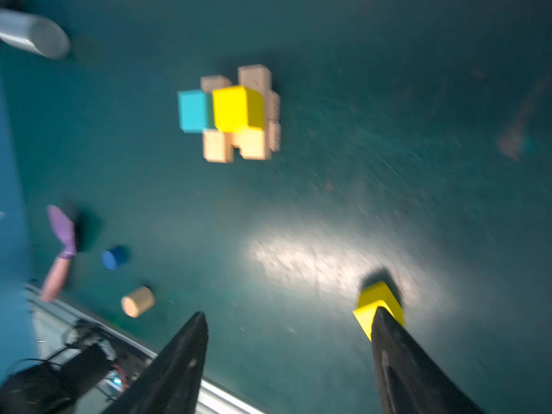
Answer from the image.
Prompt: In top-left-origin pixel coordinates, is the y of the tan cylinder located at column 137, row 302 minus the y of the yellow cube located at column 236, row 101 positive or negative?
a. negative
b. positive
Response: b. positive

Prompt: If this image loads line by line from the bottom up, which of the blue cylinder located at column 114, row 255 or the teal cube located at column 195, row 101 appears on screen first?
a. the blue cylinder
b. the teal cube
Response: a. the blue cylinder

Prompt: A curtain drawn across the picture starting from the left side would cover which first, the tan cylinder located at column 137, row 302 or the yellow cube located at column 236, row 101?
a. the tan cylinder
b. the yellow cube
Response: a. the tan cylinder

Prompt: If this photo were printed as a transparency, would the blue cylinder located at column 114, row 255 appear on the right or left when viewed face-down?
a. right
b. left
Response: a. right

Prompt: Suppose we store range-from-camera for the yellow cube located at column 236, row 101 and the blue cylinder located at column 114, row 255. Which gets the maximum of the two ranges, the yellow cube located at column 236, row 101 or the blue cylinder located at column 114, row 255?
a. the yellow cube
b. the blue cylinder
Response: b. the blue cylinder

Prompt: Cropping in from just one edge, from which edge, bottom or top, would the teal cube located at column 195, row 101 survive longer than the blue cylinder located at column 114, row 255?
a. bottom
b. top
Response: a. bottom

